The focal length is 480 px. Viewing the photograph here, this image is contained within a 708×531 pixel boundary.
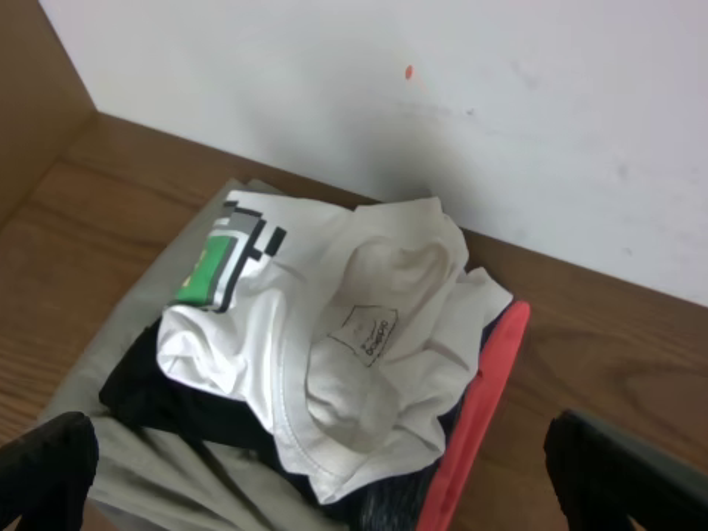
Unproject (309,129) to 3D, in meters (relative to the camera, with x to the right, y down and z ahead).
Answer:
(-0.044, -0.131, 0.458)

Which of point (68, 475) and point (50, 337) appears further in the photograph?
point (50, 337)

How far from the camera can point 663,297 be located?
0.49m

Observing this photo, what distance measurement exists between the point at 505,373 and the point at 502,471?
97mm

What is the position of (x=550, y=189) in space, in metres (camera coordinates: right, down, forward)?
(0.169, -0.066, 0.424)

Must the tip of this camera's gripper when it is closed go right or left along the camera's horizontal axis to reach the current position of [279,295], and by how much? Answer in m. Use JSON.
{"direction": "left", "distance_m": 0.044}

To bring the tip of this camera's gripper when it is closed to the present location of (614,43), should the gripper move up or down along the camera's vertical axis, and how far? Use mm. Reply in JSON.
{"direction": "up", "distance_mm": 172}

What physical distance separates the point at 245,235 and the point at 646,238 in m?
0.35

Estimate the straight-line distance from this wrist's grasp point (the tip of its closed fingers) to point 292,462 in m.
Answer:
0.23

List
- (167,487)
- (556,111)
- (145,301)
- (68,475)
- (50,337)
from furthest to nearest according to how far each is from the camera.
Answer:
(50,337) → (145,301) → (556,111) → (167,487) → (68,475)

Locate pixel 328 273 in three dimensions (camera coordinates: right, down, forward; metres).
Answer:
(-0.020, 0.006, 0.357)

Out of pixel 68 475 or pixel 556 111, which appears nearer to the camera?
pixel 68 475

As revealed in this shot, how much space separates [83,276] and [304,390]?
28.1cm

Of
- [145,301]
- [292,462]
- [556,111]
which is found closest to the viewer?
[292,462]

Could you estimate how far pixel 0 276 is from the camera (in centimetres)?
44.4

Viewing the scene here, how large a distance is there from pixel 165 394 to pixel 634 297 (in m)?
0.44

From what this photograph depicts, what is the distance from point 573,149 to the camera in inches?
15.03

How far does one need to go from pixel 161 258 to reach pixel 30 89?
220mm

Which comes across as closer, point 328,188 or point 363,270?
point 363,270

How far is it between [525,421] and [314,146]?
32.0 cm

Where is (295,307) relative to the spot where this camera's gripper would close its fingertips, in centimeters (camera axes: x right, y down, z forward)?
(-3.3, -0.5, 23.3)

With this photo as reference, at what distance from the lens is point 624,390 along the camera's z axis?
44.1cm

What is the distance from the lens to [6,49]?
0.41m

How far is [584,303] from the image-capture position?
0.48 metres

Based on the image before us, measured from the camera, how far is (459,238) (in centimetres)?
37.7

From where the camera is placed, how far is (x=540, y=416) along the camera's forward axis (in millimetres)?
424

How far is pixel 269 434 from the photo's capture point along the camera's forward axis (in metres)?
0.33
